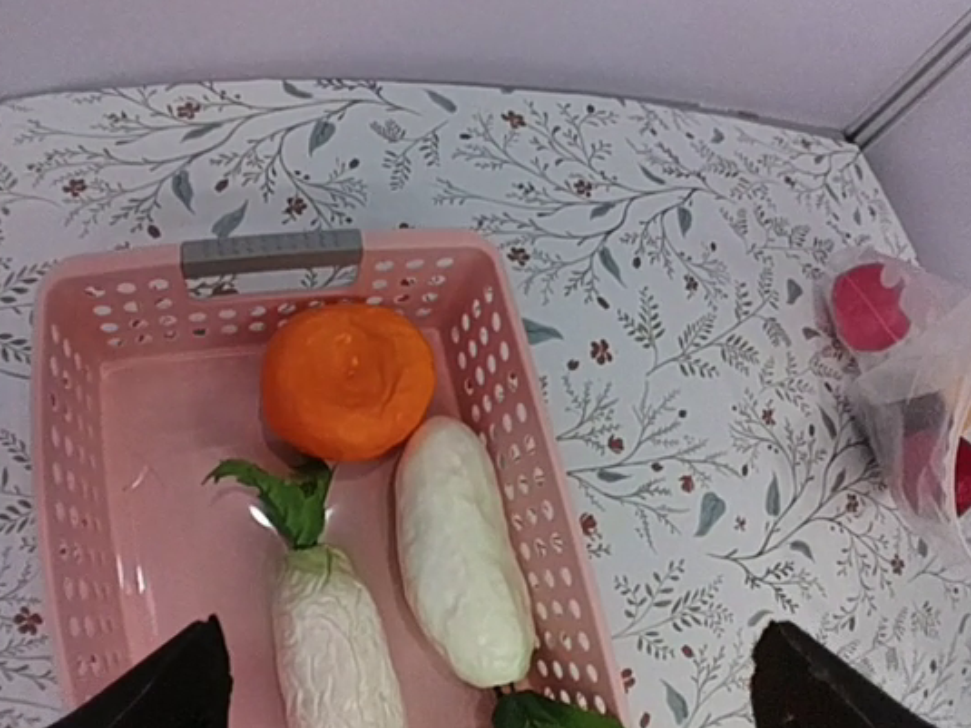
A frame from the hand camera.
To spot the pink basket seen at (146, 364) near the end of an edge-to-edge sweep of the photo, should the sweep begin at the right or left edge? Right
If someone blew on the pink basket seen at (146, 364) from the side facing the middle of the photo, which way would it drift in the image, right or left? Left
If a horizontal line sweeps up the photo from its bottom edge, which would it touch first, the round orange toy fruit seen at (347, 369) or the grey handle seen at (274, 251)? The round orange toy fruit
